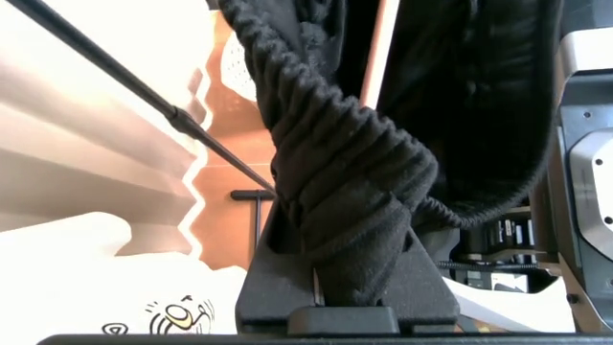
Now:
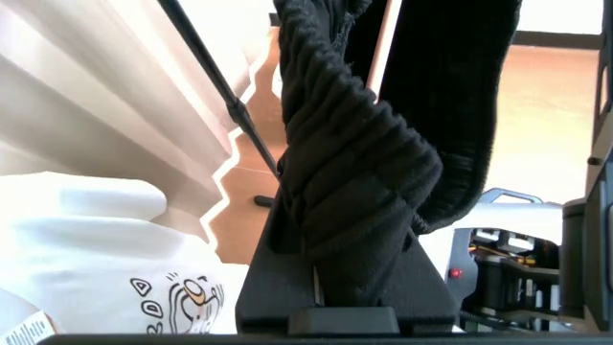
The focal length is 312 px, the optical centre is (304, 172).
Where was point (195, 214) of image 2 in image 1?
[171, 223]
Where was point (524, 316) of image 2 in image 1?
[508, 255]
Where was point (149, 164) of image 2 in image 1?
[108, 187]
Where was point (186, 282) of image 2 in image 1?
[168, 309]
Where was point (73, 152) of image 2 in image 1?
[12, 197]
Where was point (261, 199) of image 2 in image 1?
[238, 193]
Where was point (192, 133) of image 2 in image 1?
[148, 143]
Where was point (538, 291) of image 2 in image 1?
[517, 227]
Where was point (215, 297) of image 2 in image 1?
[203, 314]
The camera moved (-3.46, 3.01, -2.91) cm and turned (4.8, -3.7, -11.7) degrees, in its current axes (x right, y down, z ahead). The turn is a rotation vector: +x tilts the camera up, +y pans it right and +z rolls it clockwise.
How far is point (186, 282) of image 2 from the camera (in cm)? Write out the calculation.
Same point in image 1: (168, 309)
Lens distortion: small
With the camera's turn undone = (168, 309) rotated by (-4.8, 3.7, 11.7) degrees = (159, 307)
Parallax in x = 159 - 186 = -27 px
Pixels from centre = 159 - 304 = -145 px
Depth = (focal length · move right - pixels from centre · move ahead) / parallax = (312 · (-3.46) - (-145) · (-2.91)) / (-27) = (-1079.52 - 421.95) / (-27) = -1501.47 / (-27) = 55.6 cm
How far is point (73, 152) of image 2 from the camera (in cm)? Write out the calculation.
Same point in image 1: (12, 197)
Lens distortion: small
With the camera's turn undone = (12, 197) rotated by (-4.8, 3.7, 11.7) degrees = (45, 166)
Parallax in x = 45 - 73 = -28 px
Pixels from centre = 45 - 304 = -259 px
Depth = (focal length · move right - pixels from centre · move ahead) / parallax = (312 · (-3.46) - (-259) · (-2.91)) / (-28) = (-1079.52 - 753.69) / (-28) = -1833.21 / (-28) = 65.5 cm
